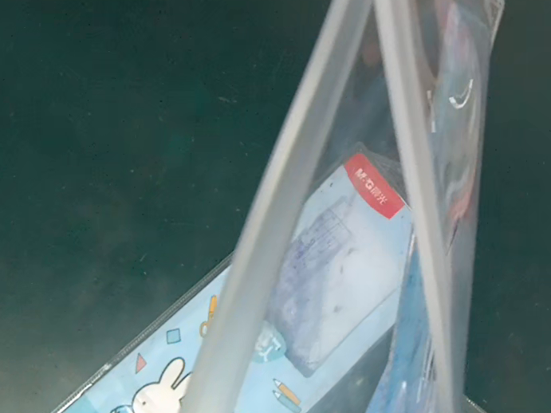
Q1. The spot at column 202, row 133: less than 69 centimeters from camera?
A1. Yep

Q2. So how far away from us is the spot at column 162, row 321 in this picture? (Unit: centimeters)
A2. 29.9 centimeters

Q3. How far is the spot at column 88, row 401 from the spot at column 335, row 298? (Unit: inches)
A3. 4.9 inches

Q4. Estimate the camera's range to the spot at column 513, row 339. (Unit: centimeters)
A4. 29.8 centimeters

